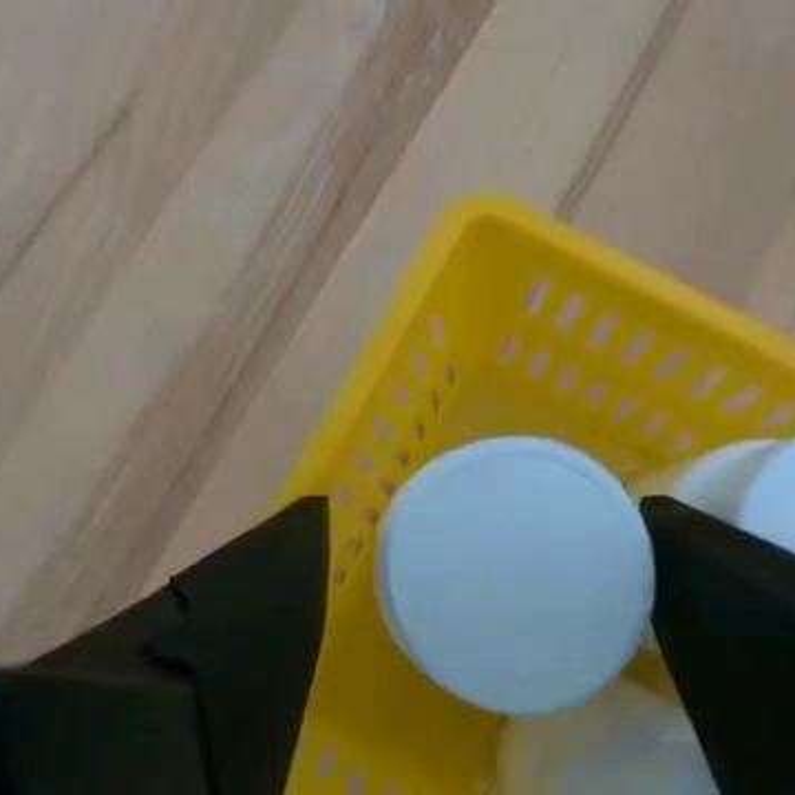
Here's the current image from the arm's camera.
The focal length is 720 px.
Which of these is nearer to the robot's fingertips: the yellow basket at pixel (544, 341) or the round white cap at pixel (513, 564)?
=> The round white cap.
